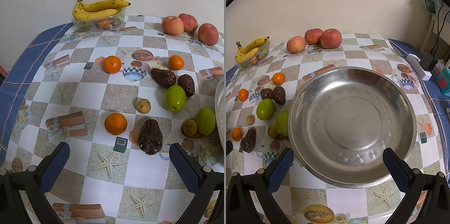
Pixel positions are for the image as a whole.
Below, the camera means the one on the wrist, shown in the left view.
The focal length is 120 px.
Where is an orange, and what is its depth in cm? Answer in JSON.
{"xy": [115, 123], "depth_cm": 17.3}
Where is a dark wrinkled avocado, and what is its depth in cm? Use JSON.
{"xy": [150, 136], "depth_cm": 15.6}
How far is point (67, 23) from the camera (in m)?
0.44
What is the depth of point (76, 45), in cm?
31.9
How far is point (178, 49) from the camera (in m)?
0.26
